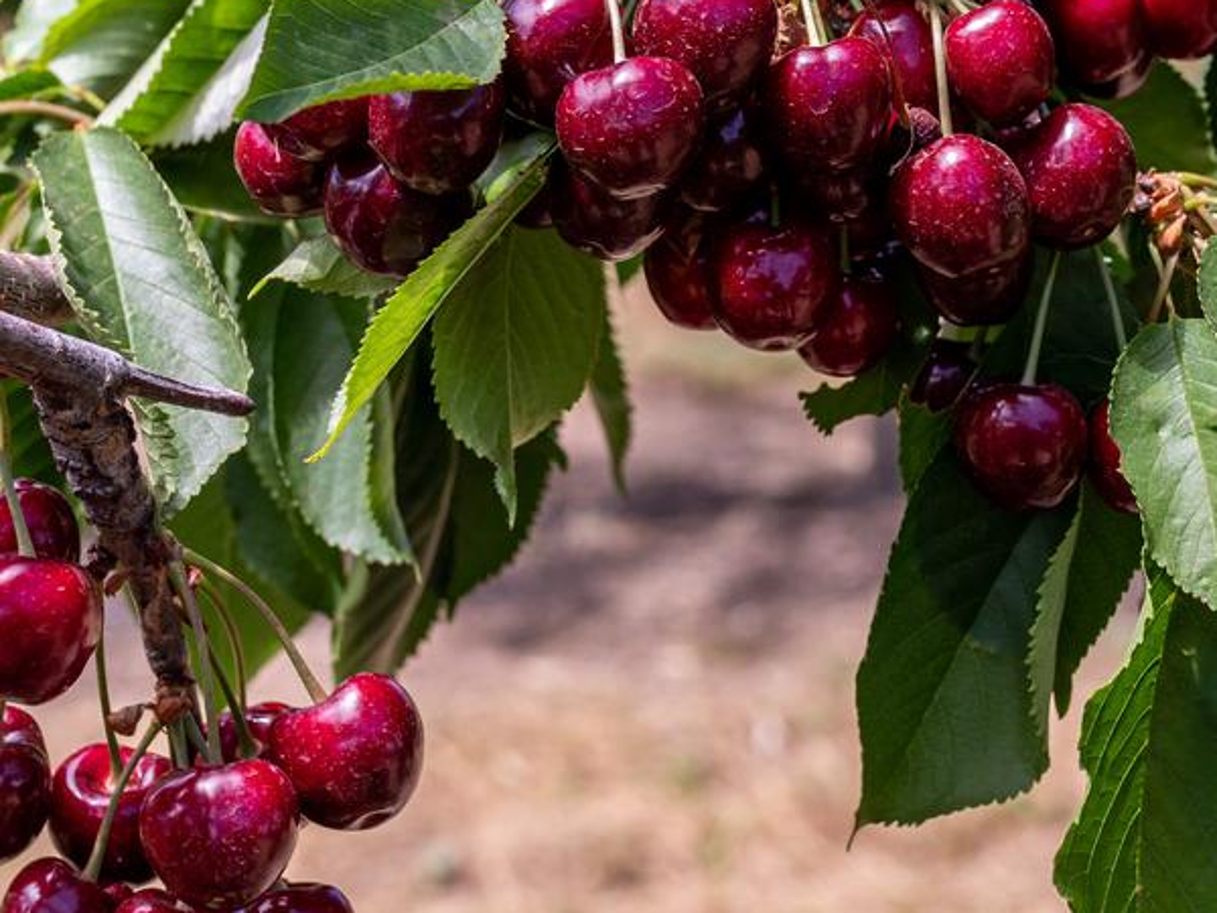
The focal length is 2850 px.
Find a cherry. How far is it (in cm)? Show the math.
Position in the image: (220, 832)
Edges: (153, 867), (293, 792)
Size in pixels = sqrt((293 - 153)^2 + (867 - 792)^2) = 159 px
True size: about 2.5 cm
Distance = focal length * true size / size in pixels = 2850 * 2.5 / 159 = 44.8 cm
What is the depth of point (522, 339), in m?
0.511
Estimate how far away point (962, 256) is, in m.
0.471
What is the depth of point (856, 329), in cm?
50.4
